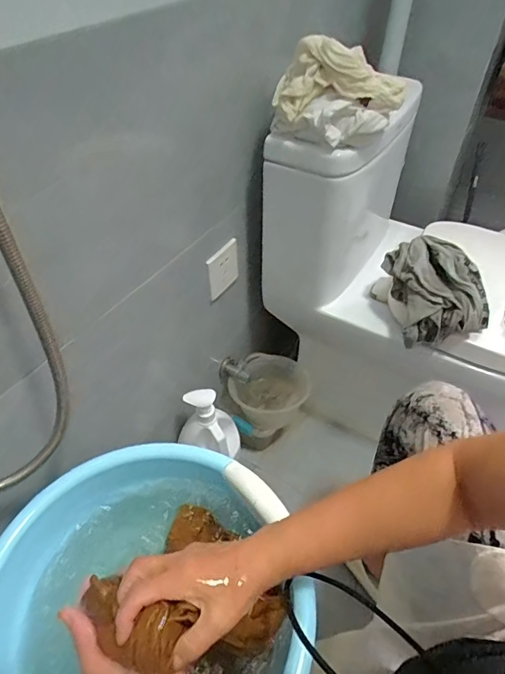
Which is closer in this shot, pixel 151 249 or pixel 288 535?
pixel 288 535

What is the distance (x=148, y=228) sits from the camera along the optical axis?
86.1 centimetres

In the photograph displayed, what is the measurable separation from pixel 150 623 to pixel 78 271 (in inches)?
28.01

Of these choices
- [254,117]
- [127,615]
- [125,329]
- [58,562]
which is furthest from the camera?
[125,329]

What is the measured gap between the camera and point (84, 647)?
0.383 m

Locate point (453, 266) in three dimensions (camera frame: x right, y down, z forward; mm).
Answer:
(329, -116, 722)

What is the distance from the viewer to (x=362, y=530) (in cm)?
39.2

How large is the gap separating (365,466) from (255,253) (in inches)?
23.42

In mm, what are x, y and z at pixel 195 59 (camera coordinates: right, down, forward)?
(-86, -414, 658)

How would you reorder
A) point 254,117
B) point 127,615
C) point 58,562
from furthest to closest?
point 254,117
point 58,562
point 127,615

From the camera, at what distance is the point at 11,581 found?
0.491 m

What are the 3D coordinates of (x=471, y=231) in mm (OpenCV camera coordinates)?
(483, -232, 970)

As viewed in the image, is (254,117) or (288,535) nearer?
(288,535)

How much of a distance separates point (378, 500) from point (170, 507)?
290 millimetres

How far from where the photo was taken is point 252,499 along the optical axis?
520mm

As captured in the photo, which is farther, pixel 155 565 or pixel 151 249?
pixel 151 249

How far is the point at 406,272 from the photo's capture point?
0.728 metres

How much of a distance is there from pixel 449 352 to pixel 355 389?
32.7 centimetres

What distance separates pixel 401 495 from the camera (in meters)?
0.393

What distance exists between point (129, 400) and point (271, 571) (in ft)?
2.329

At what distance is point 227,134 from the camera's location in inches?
27.71

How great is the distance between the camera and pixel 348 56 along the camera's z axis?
0.572 metres

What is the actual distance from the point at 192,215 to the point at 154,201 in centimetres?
7.6
